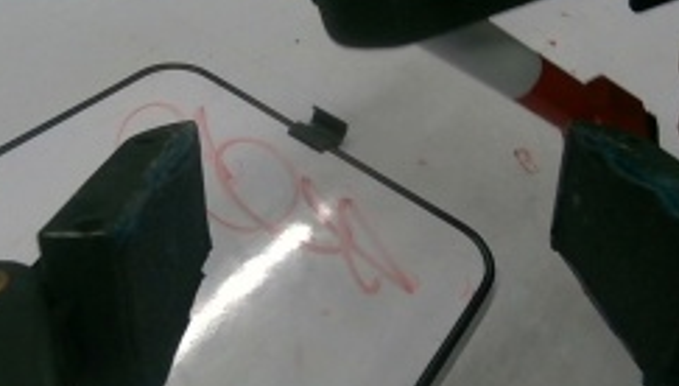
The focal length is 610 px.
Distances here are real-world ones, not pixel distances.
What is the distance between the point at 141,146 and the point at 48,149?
134mm

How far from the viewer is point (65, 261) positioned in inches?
2.93

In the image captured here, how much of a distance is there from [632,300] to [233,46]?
0.226 meters

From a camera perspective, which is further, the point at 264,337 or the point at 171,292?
the point at 264,337

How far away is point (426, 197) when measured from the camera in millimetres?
232

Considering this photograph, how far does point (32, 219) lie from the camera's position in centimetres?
19.2

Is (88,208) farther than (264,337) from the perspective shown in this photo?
No

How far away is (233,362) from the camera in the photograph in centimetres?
16.9

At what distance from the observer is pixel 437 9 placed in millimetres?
86

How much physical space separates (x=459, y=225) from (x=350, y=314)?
2.40 inches

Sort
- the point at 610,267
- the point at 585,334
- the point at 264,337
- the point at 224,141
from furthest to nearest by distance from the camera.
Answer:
the point at 224,141
the point at 585,334
the point at 264,337
the point at 610,267

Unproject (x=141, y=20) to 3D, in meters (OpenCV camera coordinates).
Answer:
(-0.091, -0.079, 0.281)

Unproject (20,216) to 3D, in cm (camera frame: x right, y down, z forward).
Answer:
(-10.0, 0.8, 19.2)

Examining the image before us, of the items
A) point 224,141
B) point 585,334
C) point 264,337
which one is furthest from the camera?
point 224,141

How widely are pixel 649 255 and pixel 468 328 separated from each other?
11.3 cm

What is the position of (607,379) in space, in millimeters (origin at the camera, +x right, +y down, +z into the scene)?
(85, 59, 189)

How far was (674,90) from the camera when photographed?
31.5 centimetres

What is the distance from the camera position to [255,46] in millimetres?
282

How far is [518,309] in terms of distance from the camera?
20.2 cm

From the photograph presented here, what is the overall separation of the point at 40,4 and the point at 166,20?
55mm

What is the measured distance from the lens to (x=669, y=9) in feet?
1.253

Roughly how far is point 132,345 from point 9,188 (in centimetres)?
14.6

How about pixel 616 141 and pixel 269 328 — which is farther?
pixel 269 328
